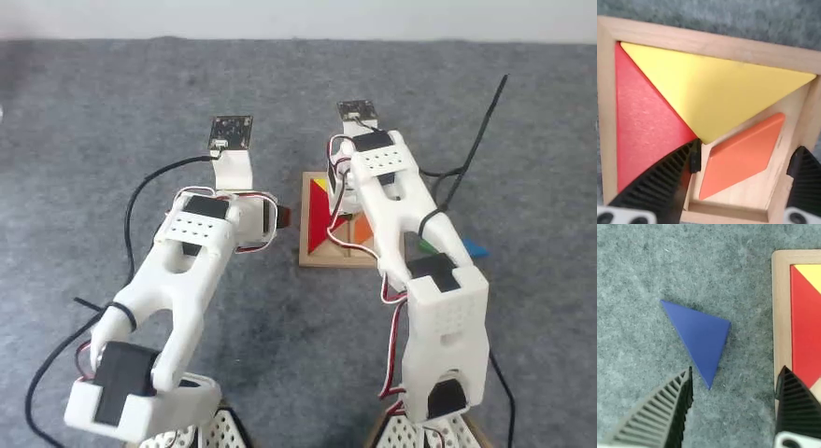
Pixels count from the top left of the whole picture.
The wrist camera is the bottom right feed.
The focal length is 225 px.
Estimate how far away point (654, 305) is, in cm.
15.3
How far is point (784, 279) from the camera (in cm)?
15.4
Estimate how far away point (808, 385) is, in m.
0.159
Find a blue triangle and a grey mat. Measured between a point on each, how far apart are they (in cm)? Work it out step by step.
Blue triangle: pixel (699, 336), depth ≈ 14.7 cm
Grey mat: pixel (616, 284), depth ≈ 15.0 cm
Offset across the image ≈ 6.5 cm
Depth offset = 15.0 - 14.7 = 0.3 cm
Total distance = sqrt(offset across the image^2 + depth offset^2) = sqrt(6.5^2 + 0.3^2) = 6.5 cm
